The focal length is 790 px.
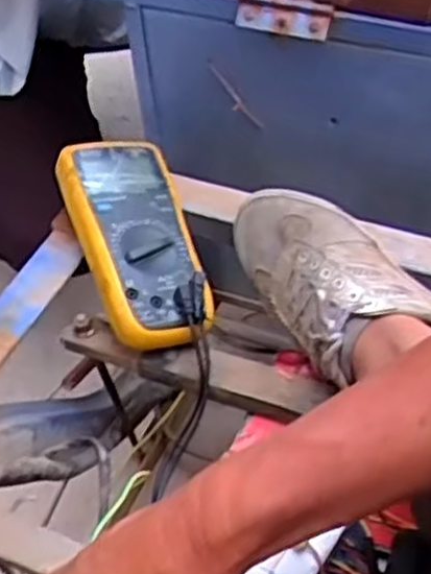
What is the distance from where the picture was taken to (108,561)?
0.358 meters

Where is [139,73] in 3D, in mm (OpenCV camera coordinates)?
(-66, -184, 701)

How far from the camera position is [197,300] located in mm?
582

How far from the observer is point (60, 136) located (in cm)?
99.6

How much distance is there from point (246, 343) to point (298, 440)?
491 mm

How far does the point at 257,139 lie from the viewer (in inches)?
27.02

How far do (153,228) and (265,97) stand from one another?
0.145 metres

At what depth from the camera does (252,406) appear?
22.66 inches

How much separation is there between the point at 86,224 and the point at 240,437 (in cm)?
19.7

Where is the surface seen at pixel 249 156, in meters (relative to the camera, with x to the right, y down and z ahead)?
(0.030, -0.114, 0.699)

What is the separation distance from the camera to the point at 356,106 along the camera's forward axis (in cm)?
63.2

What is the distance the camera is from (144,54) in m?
0.685

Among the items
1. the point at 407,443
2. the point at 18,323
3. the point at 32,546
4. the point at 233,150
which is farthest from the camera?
the point at 233,150

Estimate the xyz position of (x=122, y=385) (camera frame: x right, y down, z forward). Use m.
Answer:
(-0.088, 0.094, 0.746)

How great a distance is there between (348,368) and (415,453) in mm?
204

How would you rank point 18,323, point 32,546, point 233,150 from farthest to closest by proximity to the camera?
point 233,150, point 18,323, point 32,546

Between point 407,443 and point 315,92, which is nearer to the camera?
point 407,443

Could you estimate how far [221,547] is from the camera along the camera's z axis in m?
0.332

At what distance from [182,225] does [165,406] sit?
0.223m

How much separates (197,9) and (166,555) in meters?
0.443

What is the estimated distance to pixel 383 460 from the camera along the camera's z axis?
31.6 cm

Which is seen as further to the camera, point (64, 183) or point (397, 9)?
point (64, 183)
